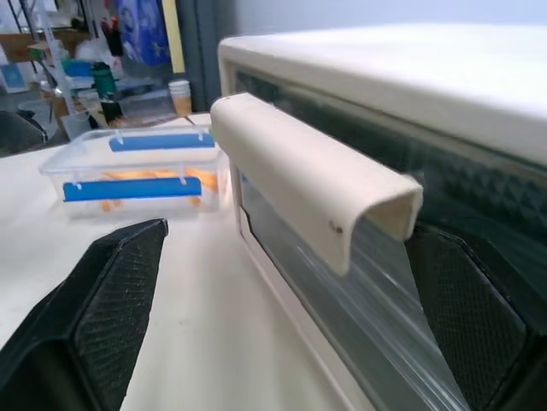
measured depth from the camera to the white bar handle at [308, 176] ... 9.7 centimeters
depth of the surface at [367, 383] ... 17.6 centimeters
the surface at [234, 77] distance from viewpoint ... 23.3 centimeters
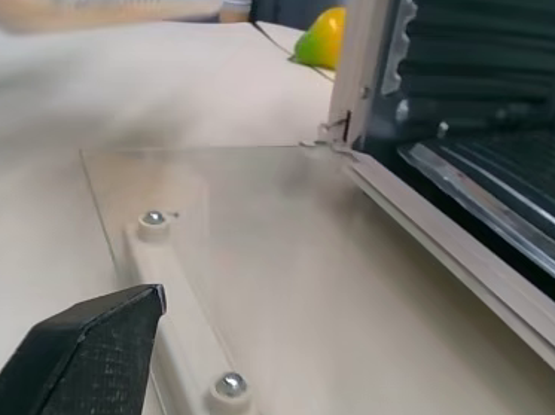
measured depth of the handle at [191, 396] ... 19.4 centimeters
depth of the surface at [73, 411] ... 6.9 centimeters
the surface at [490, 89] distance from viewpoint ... 38.7 centimeters
